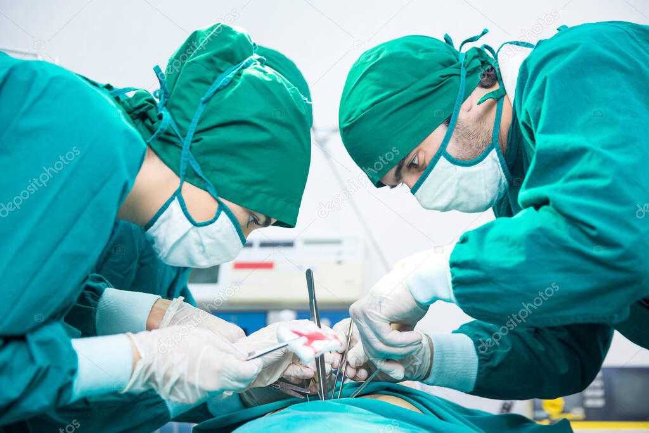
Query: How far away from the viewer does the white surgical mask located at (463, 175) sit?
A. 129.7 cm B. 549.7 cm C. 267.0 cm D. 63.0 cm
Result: A. 129.7 cm
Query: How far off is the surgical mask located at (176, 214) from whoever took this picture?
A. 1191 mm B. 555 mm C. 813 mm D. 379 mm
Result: A. 1191 mm
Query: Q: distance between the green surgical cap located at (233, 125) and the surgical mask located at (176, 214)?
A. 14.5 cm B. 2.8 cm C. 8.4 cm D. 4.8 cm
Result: A. 14.5 cm
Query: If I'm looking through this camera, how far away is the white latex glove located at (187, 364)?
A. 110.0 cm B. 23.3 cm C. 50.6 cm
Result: A. 110.0 cm
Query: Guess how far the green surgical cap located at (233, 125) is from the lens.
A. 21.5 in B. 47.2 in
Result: B. 47.2 in
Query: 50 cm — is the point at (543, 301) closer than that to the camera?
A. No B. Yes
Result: A. No
